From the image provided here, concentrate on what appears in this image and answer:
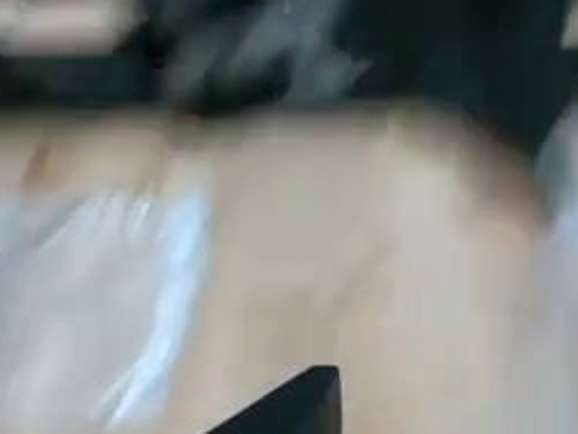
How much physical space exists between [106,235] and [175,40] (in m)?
0.252

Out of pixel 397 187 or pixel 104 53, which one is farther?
pixel 104 53

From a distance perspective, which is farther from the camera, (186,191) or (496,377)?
(186,191)

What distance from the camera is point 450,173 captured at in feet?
1.544

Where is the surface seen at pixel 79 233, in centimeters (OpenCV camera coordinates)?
(-11.6, 1.0, 45.0)

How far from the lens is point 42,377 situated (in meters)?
0.370

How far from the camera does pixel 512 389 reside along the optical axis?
0.339 meters

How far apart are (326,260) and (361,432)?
114 millimetres

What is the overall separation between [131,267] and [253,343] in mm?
90

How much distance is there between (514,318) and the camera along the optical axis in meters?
0.373

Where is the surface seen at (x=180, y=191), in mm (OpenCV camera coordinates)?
(-63, -14, 472)

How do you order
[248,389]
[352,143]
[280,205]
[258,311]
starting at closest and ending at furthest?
[248,389] → [258,311] → [280,205] → [352,143]

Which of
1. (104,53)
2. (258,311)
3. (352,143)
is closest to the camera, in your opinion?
(258,311)

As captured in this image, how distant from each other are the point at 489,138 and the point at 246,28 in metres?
0.076

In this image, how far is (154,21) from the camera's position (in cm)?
20.4

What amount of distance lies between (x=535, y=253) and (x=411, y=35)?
0.793 feet

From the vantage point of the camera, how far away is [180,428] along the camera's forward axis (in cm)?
34.1

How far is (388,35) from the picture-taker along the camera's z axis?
207 millimetres

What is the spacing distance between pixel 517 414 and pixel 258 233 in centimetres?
18.4

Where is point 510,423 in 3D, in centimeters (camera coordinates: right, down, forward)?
(10.1, 9.5, 32.4)

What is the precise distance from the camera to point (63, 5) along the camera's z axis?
67.2 centimetres

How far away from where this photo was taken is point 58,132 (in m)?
0.530

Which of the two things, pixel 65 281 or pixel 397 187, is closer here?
pixel 65 281
